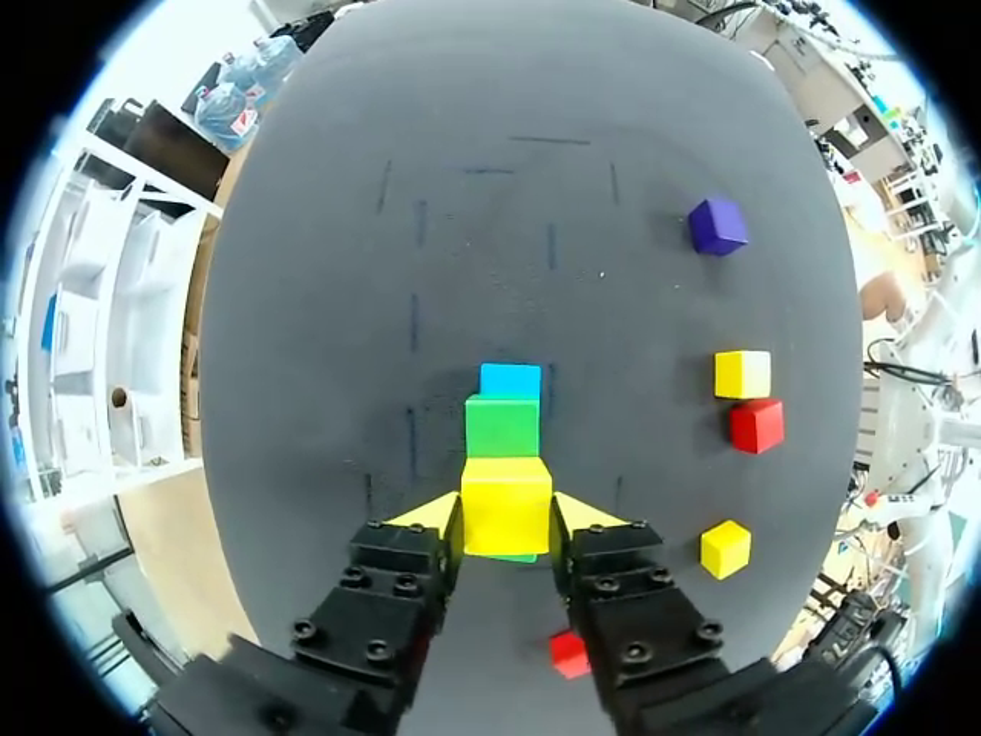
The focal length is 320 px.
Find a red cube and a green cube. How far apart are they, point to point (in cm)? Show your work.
Red cube: at (754, 420), depth ≈ 16.3 cm
Green cube: at (501, 425), depth ≈ 13.2 cm
Offset in the image plane ≈ 16.4 cm
Depth offset = 16.3 - 13.2 = 3.1 cm
Total distance = √(offset in the image plane² + depth offset²) = √(16.4² + 3.1²) = 16.7 cm
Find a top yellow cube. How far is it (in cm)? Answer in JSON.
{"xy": [741, 371], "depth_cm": 16.2}
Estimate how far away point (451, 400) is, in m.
0.192
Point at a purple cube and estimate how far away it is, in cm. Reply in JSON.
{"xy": [716, 223], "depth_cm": 16.0}
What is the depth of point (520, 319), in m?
0.191
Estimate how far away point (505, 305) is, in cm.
19.1
